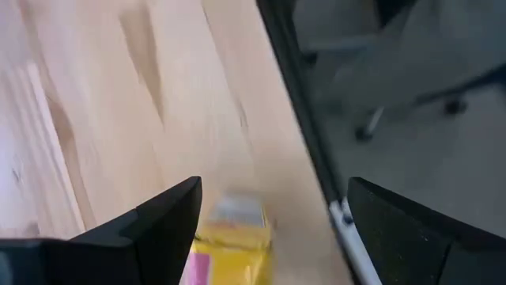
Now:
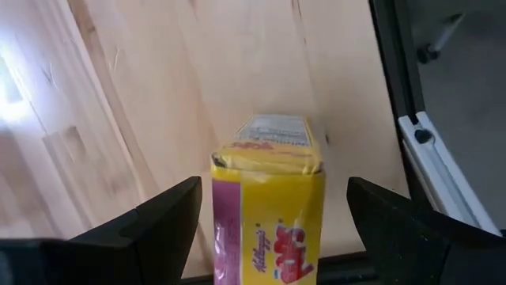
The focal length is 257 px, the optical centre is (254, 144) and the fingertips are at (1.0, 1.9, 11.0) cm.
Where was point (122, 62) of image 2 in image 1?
[96, 163]
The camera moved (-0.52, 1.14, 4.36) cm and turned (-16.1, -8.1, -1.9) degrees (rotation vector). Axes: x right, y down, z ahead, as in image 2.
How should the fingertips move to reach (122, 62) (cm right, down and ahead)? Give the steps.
Match in image 1: (96, 163)
Lens distortion: small
Without the rotation = (96, 163) rotated by (16.1, 8.1, 1.9) degrees = (140, 87)
Disparity in y = 87 − 62 = 25 px
Pixels from centre = 87 − 144 = -57 px
Depth = (focal length × move down − pixels from centre × move ahead) / disparity = (257 × 1.14 − (-57) × 4.36) / 25 = (292.98 − (-248.52)) / 25 = 541.5 / 25 = 21.7 cm
Right of the camera ≈ -11.3 cm
Down from the camera ≈ -7.1 cm
Offset = (right, down, depth) − fingertips = (-11.3, -7.1, 21.7) − (1.0, 1.9, 11.0) = (-12.3, -9.0, 10.7) cm
Would closing now pinch that exact spot? no
